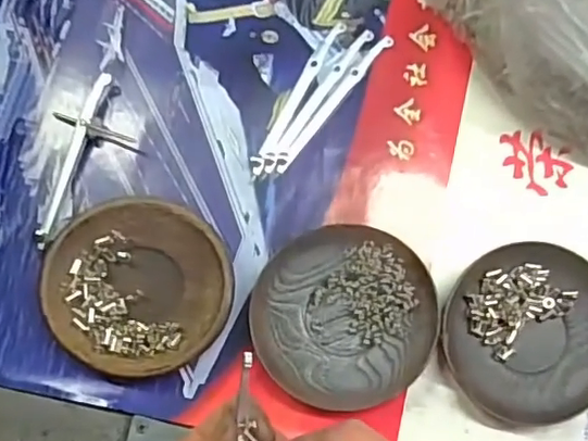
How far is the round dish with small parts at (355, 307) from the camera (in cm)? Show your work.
Edges: (248, 319), (439, 319)
Real size ≈ 12.4 cm
Size in pixels = 439 − 248 = 191 px
Focal length ≈ 610 px
Distance from the camera = focal length × real size ÷ size in pixels = 610 × 12.4 ÷ 191 = 39.6 cm
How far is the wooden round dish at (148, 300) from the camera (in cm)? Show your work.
Edges: (38, 285), (234, 285)
Real size ≈ 12.5 cm
Size in pixels = 234 − 38 = 196 px
Distance from the camera = focal length × real size ÷ size in pixels = 610 × 12.5 ÷ 196 = 38.9 cm
